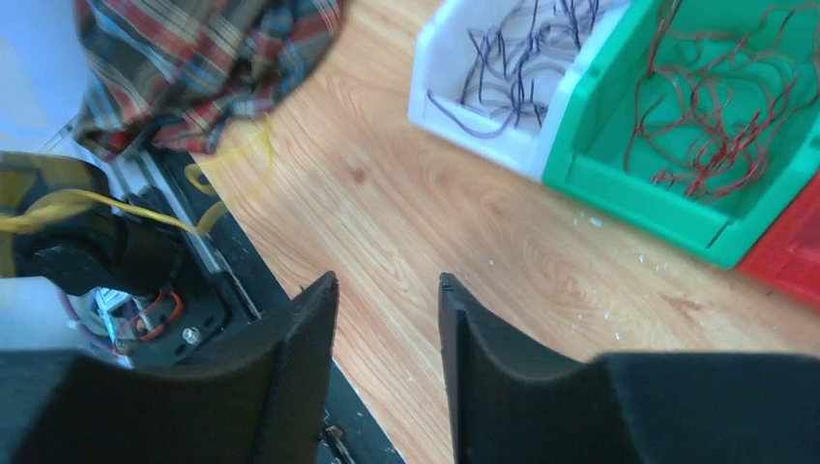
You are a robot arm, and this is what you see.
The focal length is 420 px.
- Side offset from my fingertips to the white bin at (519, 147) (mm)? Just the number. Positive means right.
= 84
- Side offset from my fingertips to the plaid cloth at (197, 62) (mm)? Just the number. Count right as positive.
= -200
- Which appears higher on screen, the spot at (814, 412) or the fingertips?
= The fingertips
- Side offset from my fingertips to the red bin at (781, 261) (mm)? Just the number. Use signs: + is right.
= 202
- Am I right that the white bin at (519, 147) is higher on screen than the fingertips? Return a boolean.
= True
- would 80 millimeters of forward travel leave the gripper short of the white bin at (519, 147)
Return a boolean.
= True
